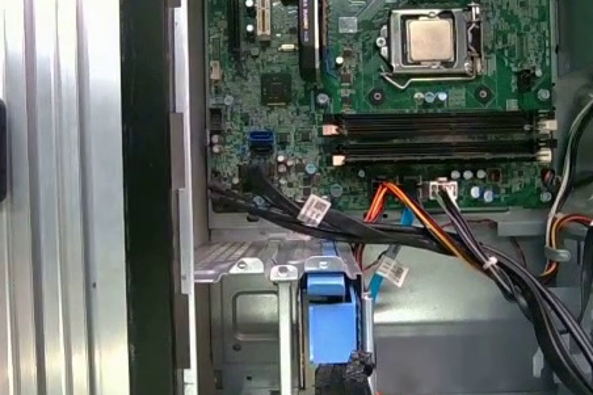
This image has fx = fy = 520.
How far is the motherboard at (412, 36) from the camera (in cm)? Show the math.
True size ≈ 24.3 cm
Edge pixels: (207, 40), (550, 34)
Size in pixels = √((550 − 207)² + (40 − 34)²) = 343 px
Distance = focal length × true size ÷ size in pixels = 520 × 24.3 ÷ 343 = 36.8 cm
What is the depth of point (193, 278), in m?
0.22
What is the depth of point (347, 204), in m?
0.36
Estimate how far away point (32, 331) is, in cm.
38.9
